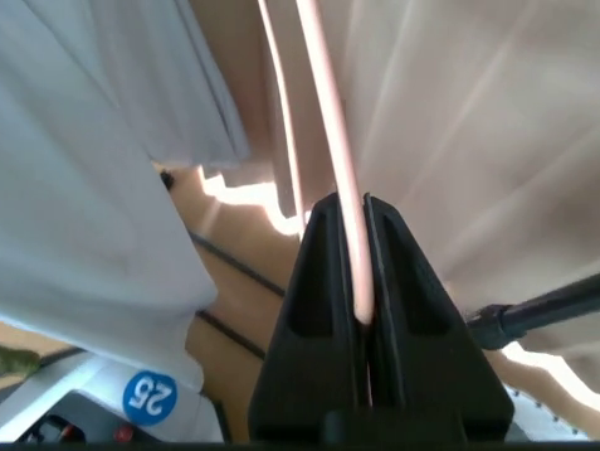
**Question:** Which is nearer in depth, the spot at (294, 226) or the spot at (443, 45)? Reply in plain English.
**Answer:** the spot at (443, 45)

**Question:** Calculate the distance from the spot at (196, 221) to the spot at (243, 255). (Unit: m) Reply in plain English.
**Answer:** They're about 0.161 m apart.

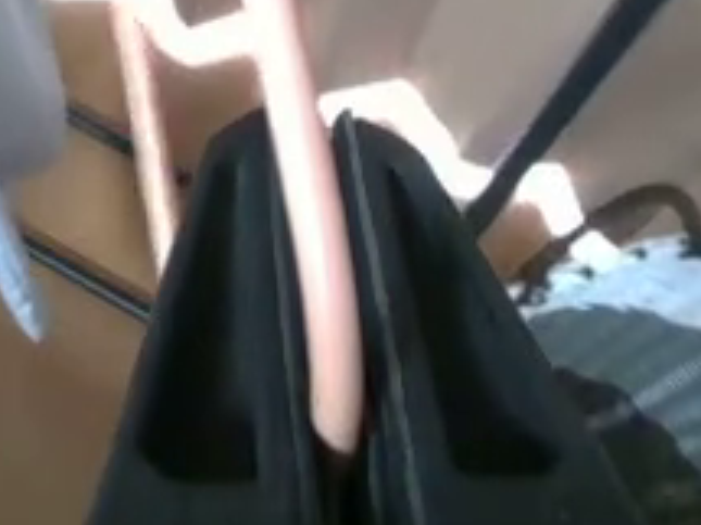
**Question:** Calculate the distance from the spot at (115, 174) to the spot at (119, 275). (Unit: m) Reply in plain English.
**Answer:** They're about 0.112 m apart.

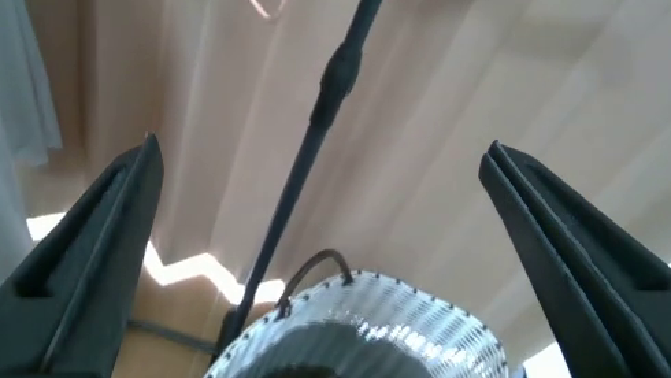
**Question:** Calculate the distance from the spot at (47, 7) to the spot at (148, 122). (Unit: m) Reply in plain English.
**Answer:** They're about 0.246 m apart.

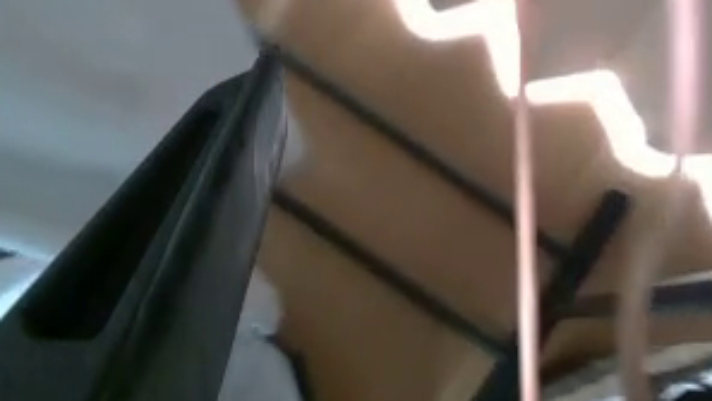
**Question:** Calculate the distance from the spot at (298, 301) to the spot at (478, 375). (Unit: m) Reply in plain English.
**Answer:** They're about 0.255 m apart.

